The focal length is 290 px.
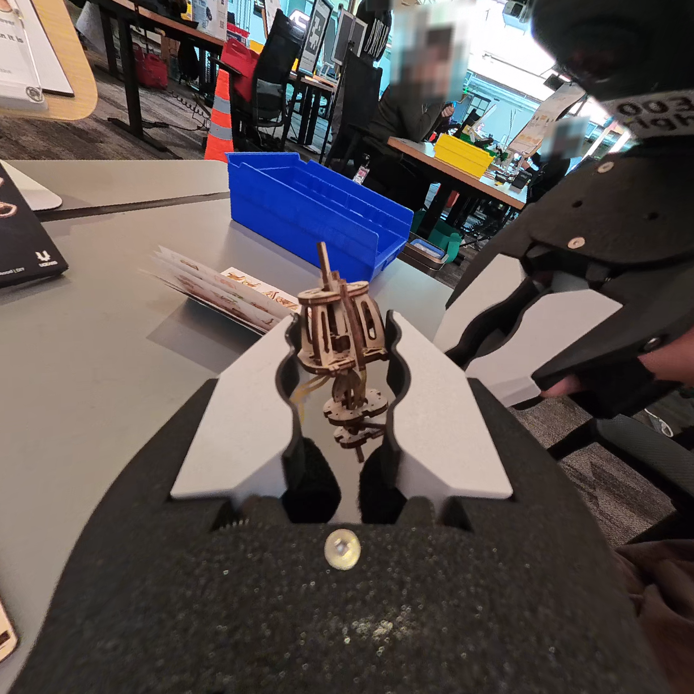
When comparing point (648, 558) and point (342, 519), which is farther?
point (648, 558)

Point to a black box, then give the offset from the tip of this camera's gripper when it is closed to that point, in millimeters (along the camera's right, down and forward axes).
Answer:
[22,240], offset (-306, -86, 122)

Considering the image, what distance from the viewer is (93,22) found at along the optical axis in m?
3.253

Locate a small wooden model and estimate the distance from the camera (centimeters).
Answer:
[338,326], 13.1 centimeters

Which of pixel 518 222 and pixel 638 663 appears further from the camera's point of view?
pixel 518 222

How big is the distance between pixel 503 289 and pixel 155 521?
15.8cm

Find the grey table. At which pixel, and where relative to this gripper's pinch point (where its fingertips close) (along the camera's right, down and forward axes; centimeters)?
[94,356], offset (-22.5, 2.3, 10.7)

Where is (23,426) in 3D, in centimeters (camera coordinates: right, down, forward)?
(-22.9, 5.6, 20.6)

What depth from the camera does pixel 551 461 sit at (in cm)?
6.9

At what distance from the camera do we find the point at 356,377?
151mm

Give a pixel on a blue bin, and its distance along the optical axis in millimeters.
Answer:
(319, 214), 442 millimeters

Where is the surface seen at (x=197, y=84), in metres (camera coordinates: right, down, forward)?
(-2.202, -3.860, 4.280)

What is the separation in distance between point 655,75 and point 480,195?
164.9 cm

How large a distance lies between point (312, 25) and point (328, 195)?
1502 mm

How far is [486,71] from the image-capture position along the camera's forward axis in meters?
4.833

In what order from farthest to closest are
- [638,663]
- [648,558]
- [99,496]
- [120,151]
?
[120,151] → [648,558] → [99,496] → [638,663]

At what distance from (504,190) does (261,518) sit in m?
1.837

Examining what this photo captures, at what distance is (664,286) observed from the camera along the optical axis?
0.101m

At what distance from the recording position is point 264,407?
83 mm

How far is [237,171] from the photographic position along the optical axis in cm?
46.3

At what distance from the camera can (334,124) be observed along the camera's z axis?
87.43 inches
